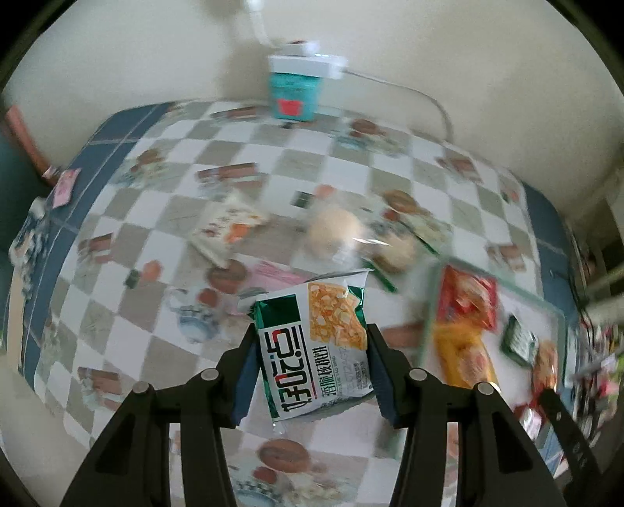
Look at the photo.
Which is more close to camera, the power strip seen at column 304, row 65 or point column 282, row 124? The power strip seen at column 304, row 65
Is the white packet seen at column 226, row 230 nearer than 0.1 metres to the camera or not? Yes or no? No
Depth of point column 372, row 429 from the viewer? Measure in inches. Approximately 8 inches
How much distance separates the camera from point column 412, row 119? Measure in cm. Approximately 37 centimetres
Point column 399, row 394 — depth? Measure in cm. Approximately 7 centimetres
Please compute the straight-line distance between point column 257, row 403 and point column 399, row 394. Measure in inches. Approximately 7 inches
